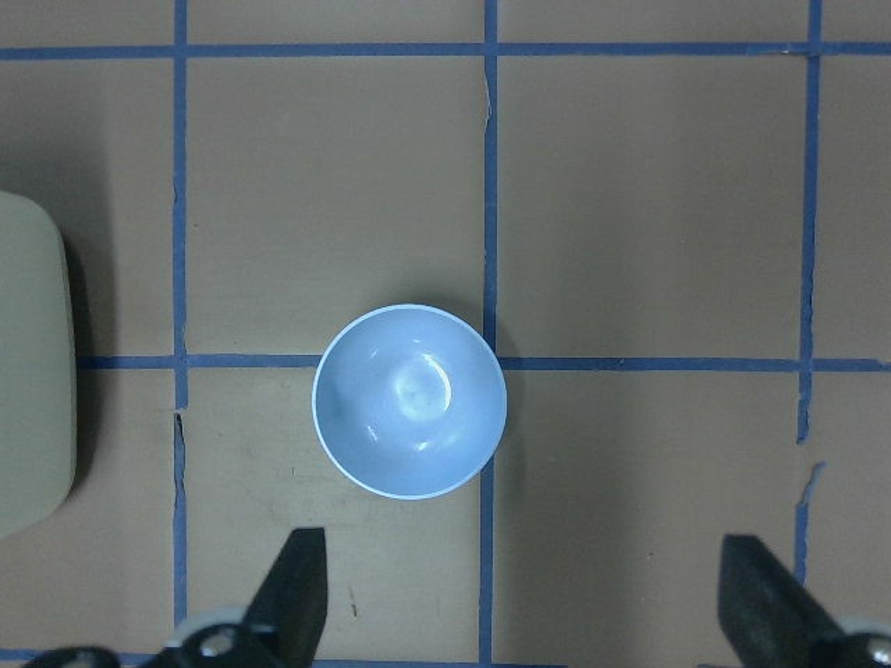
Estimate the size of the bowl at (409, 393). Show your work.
True span ≈ 13.8 cm
Edges: (312, 402), (506, 402)
Span in the image = 506 - 312 = 194 px
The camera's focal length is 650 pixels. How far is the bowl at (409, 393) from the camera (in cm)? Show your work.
Distance = focal length * true span / span in the image = 650 * 13.8 / 194 = 46.2 cm
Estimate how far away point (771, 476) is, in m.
0.494
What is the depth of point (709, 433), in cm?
49.5
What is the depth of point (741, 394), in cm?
49.3
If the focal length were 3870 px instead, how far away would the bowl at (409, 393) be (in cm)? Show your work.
Distance = focal length * true span / span in the image = 3870 * 13.8 / 194 = 275.3 cm
